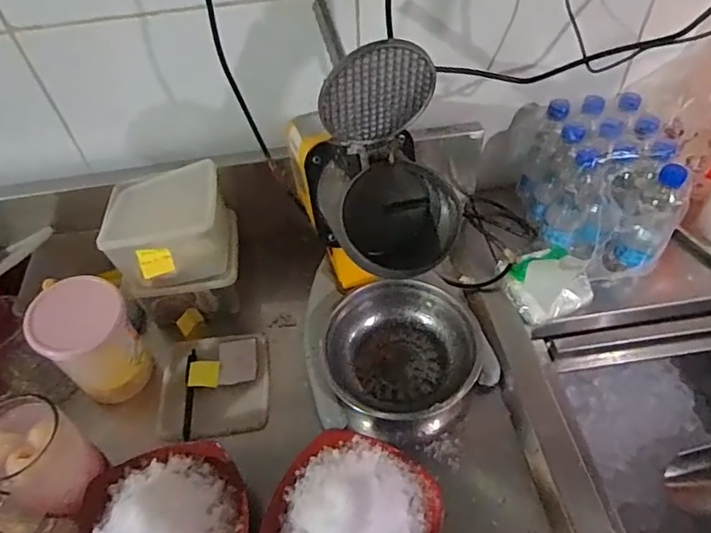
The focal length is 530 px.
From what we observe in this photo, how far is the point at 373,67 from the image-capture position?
0.422 metres

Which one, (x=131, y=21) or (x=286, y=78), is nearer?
(x=131, y=21)

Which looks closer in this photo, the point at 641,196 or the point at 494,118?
the point at 641,196

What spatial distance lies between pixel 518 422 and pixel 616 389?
36.1cm

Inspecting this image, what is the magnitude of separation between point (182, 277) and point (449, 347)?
36.7 cm

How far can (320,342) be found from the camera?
0.683 m

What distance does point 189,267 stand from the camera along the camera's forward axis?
694 millimetres

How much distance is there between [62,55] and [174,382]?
428mm

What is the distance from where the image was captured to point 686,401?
0.902 metres

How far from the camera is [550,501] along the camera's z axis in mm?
590

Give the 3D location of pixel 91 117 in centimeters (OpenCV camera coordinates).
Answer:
(-35.4, -20.0, 71.3)

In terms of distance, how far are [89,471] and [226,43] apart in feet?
1.686

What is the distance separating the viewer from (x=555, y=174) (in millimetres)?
759

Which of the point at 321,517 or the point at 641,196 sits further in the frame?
the point at 641,196

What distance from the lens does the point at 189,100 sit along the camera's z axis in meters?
0.712

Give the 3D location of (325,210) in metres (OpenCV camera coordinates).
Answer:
(-0.034, -0.062, 0.584)

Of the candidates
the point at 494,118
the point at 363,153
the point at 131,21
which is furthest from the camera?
the point at 494,118

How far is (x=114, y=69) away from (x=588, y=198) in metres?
0.649

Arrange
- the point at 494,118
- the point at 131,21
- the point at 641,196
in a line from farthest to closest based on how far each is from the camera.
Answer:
the point at 494,118 > the point at 641,196 > the point at 131,21

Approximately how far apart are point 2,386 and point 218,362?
27.8 cm

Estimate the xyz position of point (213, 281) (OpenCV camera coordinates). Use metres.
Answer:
(-0.188, 0.020, 0.698)

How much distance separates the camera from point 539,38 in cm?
71.9

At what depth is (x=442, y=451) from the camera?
0.631m
